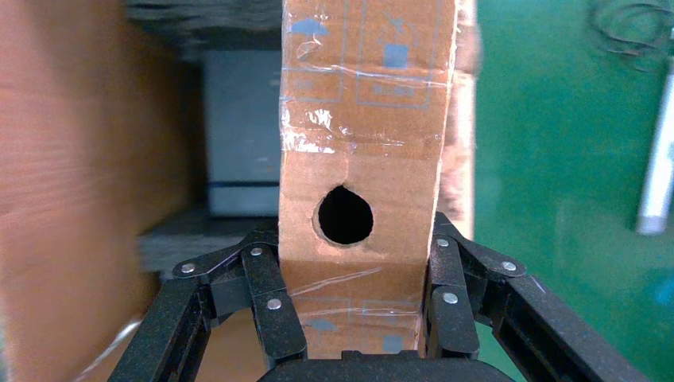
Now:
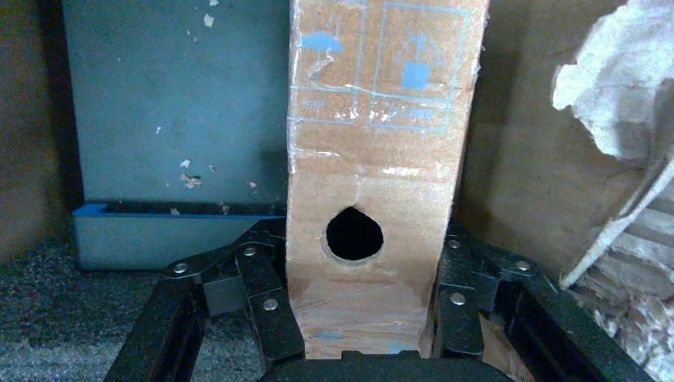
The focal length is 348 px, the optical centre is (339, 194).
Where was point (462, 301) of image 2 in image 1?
on the gripper
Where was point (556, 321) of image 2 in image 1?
on the gripper
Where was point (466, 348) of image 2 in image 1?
on the gripper
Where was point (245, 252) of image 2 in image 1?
on the gripper
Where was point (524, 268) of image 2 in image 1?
on the gripper
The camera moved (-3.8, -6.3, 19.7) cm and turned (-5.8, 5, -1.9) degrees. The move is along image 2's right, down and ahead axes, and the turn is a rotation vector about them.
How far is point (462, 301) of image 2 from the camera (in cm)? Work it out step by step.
Match in image 1: it moves with the camera, so can't triangulate
Estimated depth ≈ 9.2 cm
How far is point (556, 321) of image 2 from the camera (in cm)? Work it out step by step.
Match in image 1: it moves with the camera, so can't triangulate
Estimated depth ≈ 8.6 cm
